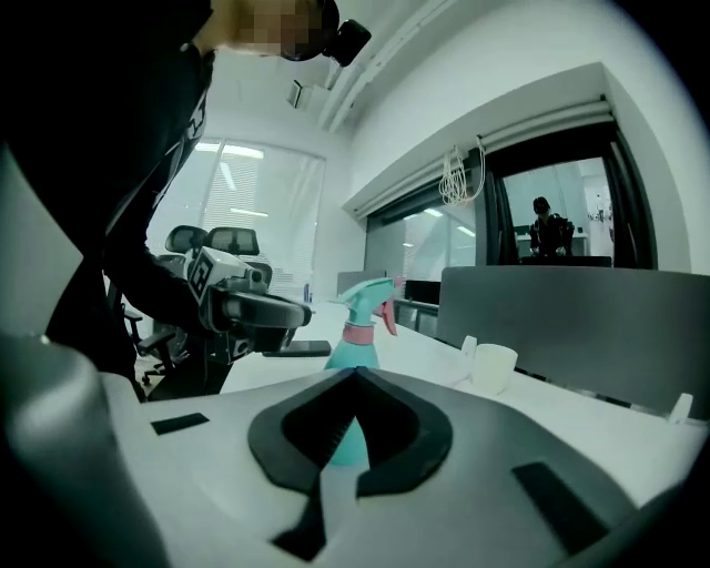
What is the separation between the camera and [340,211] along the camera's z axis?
5.883 ft

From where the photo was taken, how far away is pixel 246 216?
1.436 m

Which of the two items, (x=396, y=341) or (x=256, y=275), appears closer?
(x=256, y=275)

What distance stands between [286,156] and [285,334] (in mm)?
2064

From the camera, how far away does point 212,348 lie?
0.196m

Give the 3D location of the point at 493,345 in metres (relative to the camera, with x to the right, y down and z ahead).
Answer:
(0.276, 0.121, 0.272)

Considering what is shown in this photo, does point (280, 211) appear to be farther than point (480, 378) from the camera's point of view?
Yes

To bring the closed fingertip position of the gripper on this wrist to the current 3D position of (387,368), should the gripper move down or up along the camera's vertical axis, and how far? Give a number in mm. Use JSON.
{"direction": "down", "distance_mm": 130}

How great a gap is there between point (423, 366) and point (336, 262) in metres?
1.598

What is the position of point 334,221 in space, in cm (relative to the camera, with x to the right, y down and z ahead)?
(-24.1, -71.5, 178.3)

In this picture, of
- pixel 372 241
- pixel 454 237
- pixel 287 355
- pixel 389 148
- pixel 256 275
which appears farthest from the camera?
pixel 372 241

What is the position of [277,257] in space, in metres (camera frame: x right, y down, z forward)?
(-0.794, -0.282, 1.599)

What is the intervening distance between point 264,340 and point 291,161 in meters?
2.028

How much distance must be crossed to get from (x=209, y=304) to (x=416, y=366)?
1.327 feet

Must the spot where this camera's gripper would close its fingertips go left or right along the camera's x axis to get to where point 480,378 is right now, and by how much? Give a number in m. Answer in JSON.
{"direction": "right", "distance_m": 0.238}

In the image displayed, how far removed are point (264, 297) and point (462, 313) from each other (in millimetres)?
488

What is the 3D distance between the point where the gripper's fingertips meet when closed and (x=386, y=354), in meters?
0.349

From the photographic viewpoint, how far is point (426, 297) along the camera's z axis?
1.618 m

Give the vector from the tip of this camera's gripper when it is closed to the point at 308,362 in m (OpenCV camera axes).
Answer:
(-0.098, 0.118, 0.242)

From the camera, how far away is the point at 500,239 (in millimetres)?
703

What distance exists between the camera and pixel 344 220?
5.984ft

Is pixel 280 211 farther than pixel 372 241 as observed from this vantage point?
No

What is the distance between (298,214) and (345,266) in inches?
30.00

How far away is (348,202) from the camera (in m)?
1.648

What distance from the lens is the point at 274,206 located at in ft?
5.039

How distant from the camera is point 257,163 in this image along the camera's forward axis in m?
1.388

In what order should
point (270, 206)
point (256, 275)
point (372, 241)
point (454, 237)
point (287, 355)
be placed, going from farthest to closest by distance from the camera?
point (372, 241) > point (270, 206) > point (454, 237) > point (287, 355) > point (256, 275)
